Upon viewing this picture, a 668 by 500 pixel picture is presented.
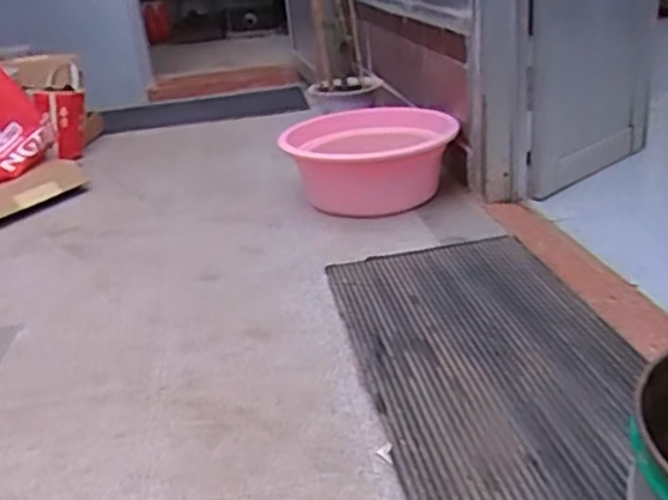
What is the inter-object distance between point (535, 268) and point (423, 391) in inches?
16.09

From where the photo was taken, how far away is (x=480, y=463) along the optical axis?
904mm

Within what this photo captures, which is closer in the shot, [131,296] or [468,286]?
[468,286]

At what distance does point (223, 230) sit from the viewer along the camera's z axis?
176.9 centimetres

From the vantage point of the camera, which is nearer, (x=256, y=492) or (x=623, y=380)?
(x=256, y=492)

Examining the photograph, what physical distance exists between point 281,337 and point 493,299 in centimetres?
38.4

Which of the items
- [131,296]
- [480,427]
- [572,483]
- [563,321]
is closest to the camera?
[572,483]

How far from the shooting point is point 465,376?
1091 mm

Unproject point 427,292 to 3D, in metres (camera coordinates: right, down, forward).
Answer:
(0.177, 0.080, 1.314)

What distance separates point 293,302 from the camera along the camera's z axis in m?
1.35

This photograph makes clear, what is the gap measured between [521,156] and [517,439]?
1.04m

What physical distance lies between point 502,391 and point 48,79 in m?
2.13

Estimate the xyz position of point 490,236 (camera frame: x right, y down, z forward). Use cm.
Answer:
(32.4, -2.9, 144.6)

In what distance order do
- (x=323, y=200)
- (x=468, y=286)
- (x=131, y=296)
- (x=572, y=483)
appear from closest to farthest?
(x=572, y=483)
(x=468, y=286)
(x=131, y=296)
(x=323, y=200)

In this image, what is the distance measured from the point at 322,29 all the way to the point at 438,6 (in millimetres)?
491

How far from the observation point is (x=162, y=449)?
3.283ft

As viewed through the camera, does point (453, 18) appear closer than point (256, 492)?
No

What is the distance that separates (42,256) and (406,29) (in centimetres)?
127.9

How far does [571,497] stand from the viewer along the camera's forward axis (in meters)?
0.82

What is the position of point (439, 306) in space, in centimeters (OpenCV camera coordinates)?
(19.1, 10.2, 125.6)

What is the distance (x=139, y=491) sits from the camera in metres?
0.91

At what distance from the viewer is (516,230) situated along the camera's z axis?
1.49 m

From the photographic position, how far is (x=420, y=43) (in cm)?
205.3
